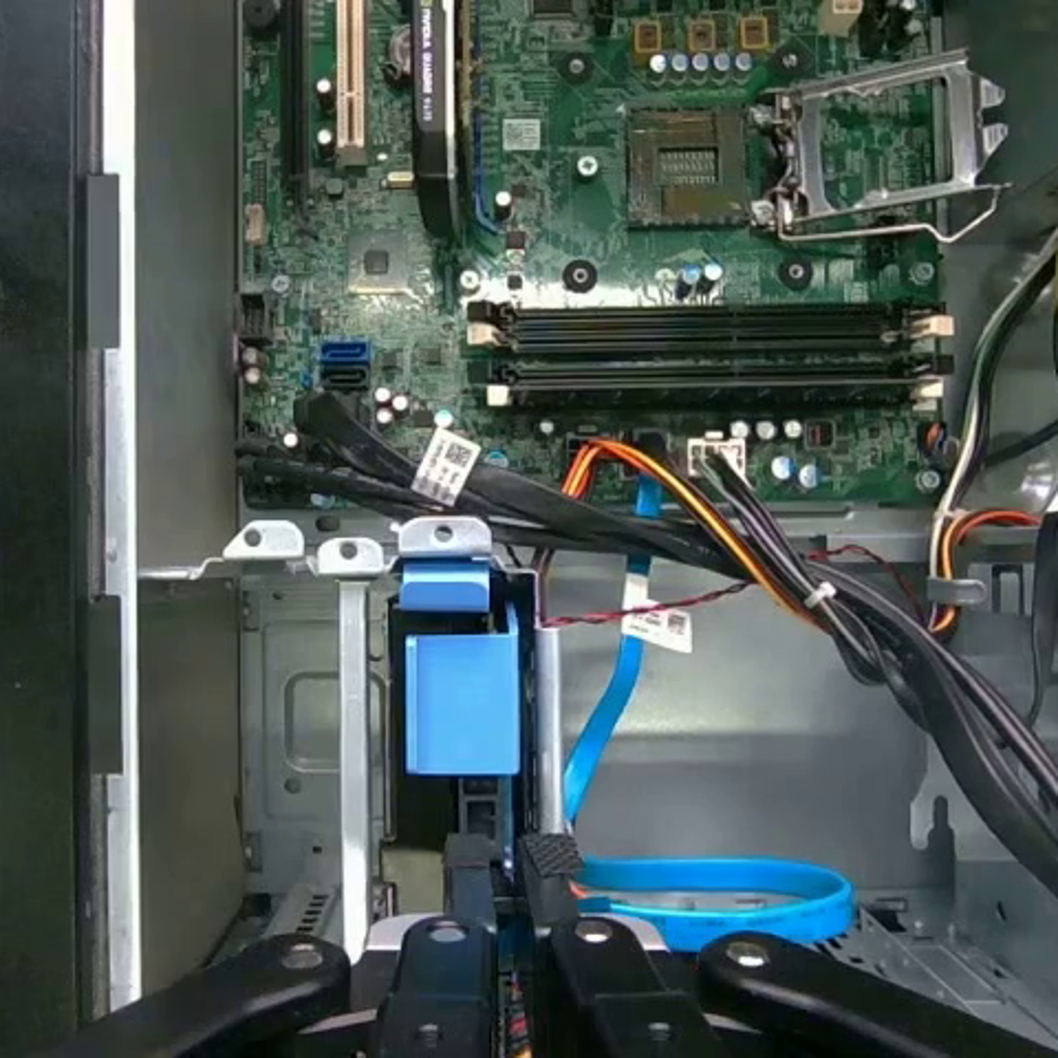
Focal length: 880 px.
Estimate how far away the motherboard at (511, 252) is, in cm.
30.7
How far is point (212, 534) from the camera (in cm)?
26.1
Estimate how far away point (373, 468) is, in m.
0.25
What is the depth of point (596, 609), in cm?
31.8
